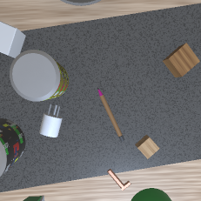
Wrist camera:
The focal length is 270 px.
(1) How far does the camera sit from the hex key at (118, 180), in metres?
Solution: 0.428
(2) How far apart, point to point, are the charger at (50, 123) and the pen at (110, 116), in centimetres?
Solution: 9.4
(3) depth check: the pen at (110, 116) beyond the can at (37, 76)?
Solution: yes
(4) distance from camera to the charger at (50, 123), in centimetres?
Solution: 39.1
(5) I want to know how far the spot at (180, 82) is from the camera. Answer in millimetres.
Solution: 434
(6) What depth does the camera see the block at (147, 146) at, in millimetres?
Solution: 410
